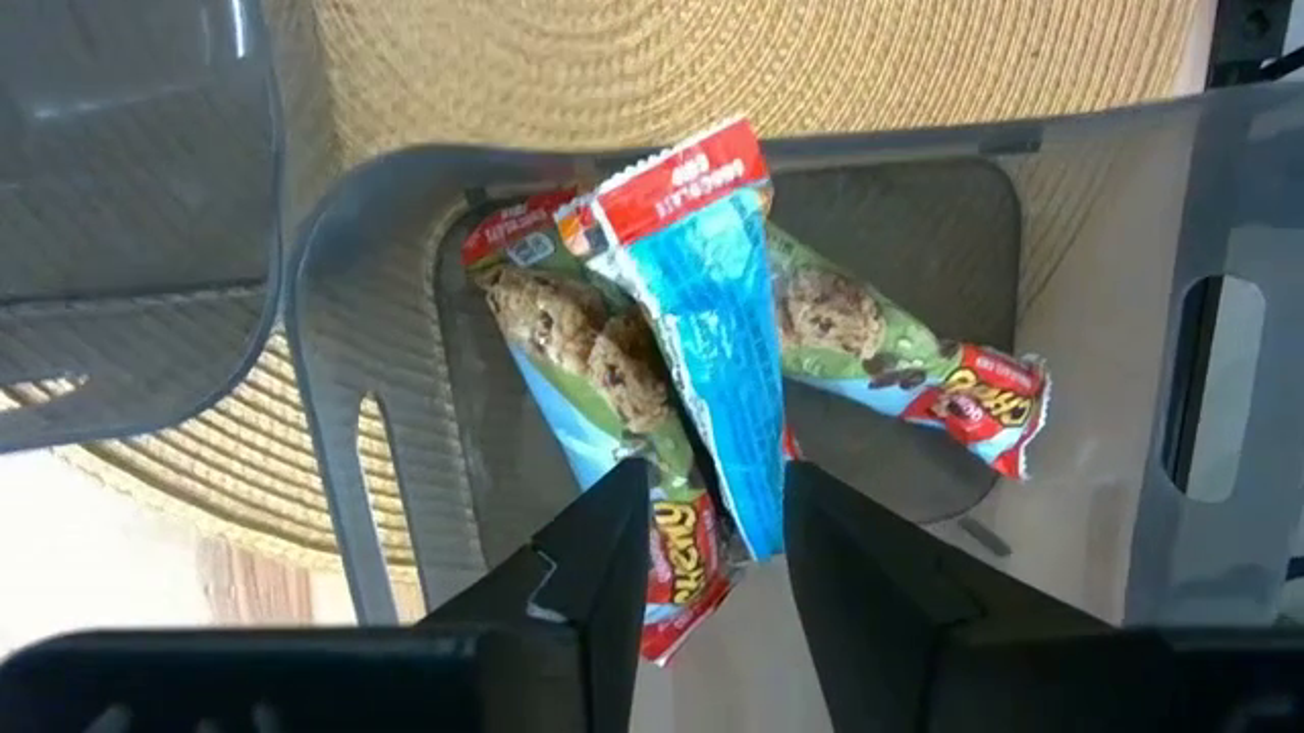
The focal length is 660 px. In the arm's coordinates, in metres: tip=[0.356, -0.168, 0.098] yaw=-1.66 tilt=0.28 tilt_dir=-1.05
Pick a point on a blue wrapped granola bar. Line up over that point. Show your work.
Blue wrapped granola bar: at (701, 324)
Going straight down, the gripper lands at: (649, 411)
Gap right in the image ≈ 0.004 m
Gap up in the image ≈ 0.024 m
Image right, in the arm's axes = (cos(yaw), sin(yaw)) = (cos(-1.66), sin(-1.66)) = (-0.089, -0.996)
Image up, in the arm's axes = (-sin(yaw), cos(yaw)) = (0.996, -0.089)
Move = gap right × image right + gap up × image up = 0.004 × (-0.089, -0.996) + 0.024 × (0.996, -0.089) = (0.024, -0.006) m
New position = tip + move = (0.356, -0.168) + (0.024, -0.006) = (0.380, -0.174) m
Distance to move = √(0.024² + (-0.006)²) = 0.025 m
Lined up before the move (within 0.02 m)? 0.025 ≥ 0.02, so no
